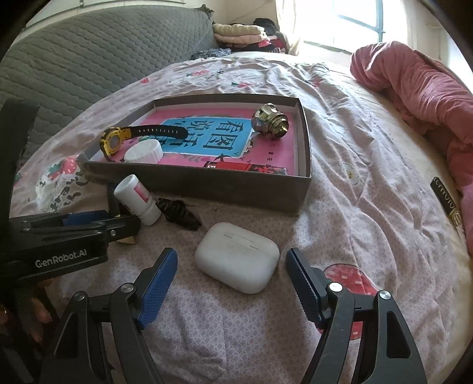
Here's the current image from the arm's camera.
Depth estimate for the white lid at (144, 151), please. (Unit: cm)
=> Somewhere near 19.2cm.
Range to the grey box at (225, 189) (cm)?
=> Around 15.2cm.
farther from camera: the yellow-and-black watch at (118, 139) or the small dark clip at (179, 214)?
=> I'd go with the yellow-and-black watch.
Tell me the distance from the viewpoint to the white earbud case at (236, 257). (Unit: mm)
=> Roughly 121mm.
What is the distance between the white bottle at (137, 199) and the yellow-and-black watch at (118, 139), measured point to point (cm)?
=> Roughly 16.5cm in a straight line.
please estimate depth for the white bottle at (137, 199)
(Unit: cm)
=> Looks like 13.7cm.
